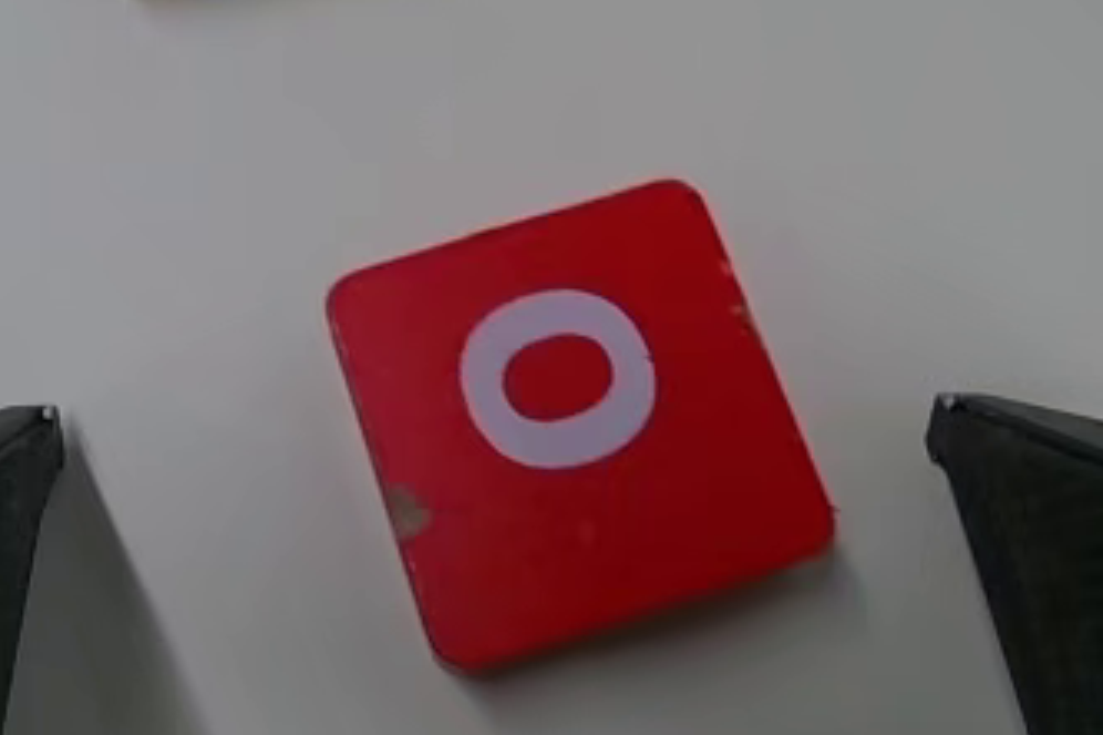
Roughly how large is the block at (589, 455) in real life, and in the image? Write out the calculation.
Actual size ~ 3.0 cm
Endpoints: (512, 226), (644, 617)
Size in the image = sqrt((644 - 512)**2 + (617 - 226)**2) = 413 px
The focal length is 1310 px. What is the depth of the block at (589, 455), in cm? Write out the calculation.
Depth = focal length * actual size / size in the image = 1310 * 3.0 / 413 = 9.5 cm
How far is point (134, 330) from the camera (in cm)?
10.6
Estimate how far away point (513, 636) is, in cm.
9.1
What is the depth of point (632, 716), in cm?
9.7
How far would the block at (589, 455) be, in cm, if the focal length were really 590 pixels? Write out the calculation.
Depth = focal length * actual size / size in the image = 590 * 3.0 / 413 = 4.3 cm
